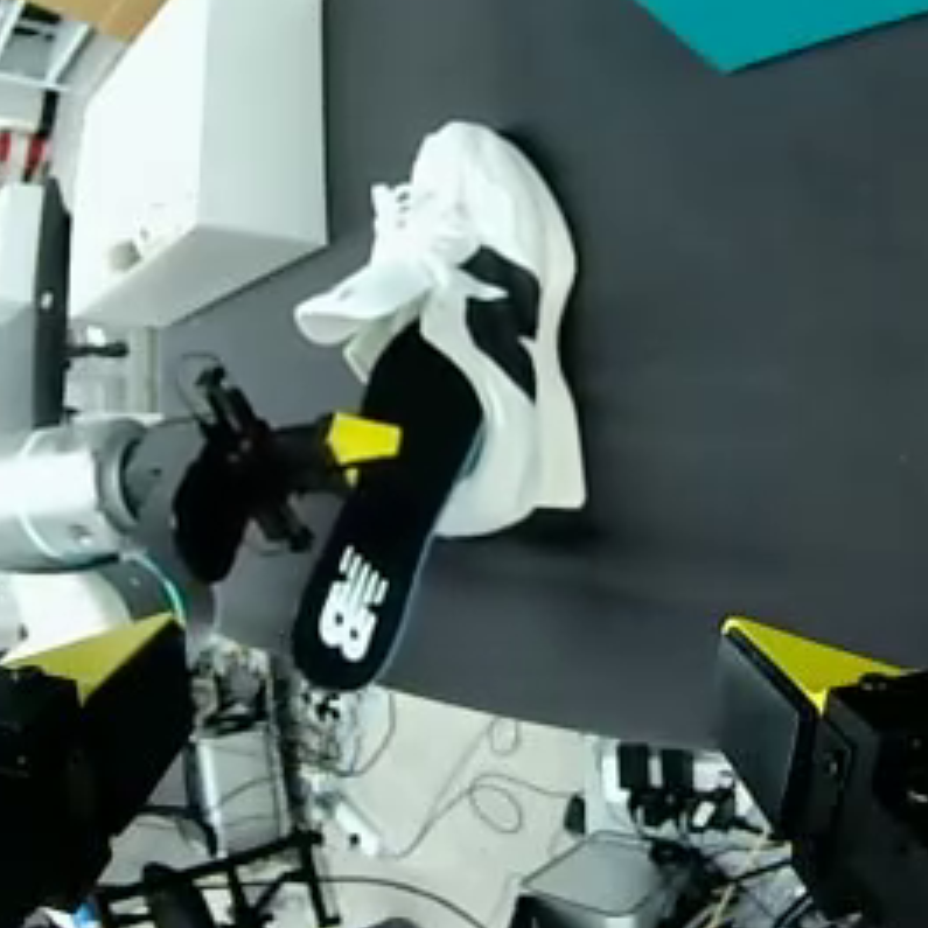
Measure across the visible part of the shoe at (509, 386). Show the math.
Physical size ≈ 25.1 cm
Opposite edges: (379, 189), (583, 499)
Size in the image = √((583 - 379)² + (499 - 189)²) = 371 px
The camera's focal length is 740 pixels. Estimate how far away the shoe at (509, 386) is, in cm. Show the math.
Distance from the camera = focal length · physical size / size in the image = 740 · 25.1 / 371 = 50.1 cm
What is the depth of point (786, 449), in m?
0.382
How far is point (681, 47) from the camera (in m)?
0.437
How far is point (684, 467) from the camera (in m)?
0.426
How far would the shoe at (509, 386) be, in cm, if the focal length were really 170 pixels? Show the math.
Distance from the camera = focal length · physical size / size in the image = 170 · 25.1 / 371 = 11.5 cm
